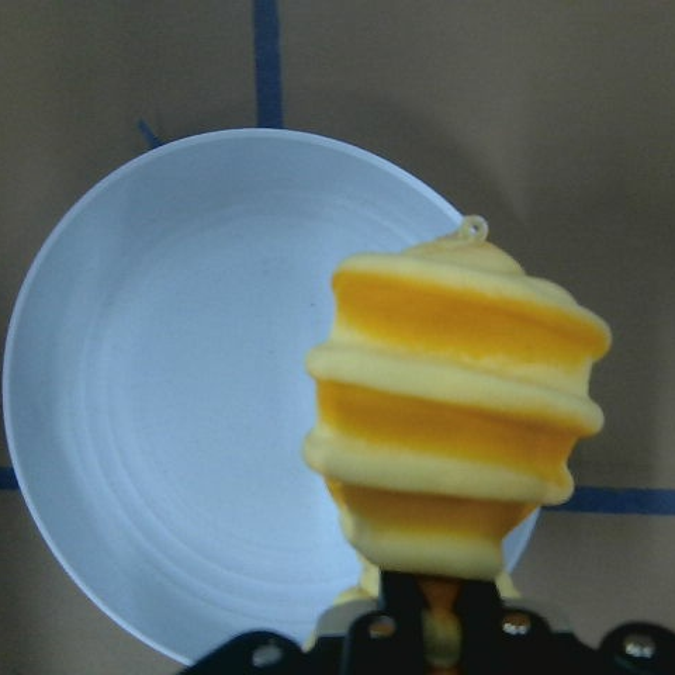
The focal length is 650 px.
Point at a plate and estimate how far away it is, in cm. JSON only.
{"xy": [173, 305], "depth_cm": 25.4}
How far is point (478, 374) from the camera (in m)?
0.121
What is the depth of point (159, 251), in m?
0.248
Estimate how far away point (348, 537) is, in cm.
12.9
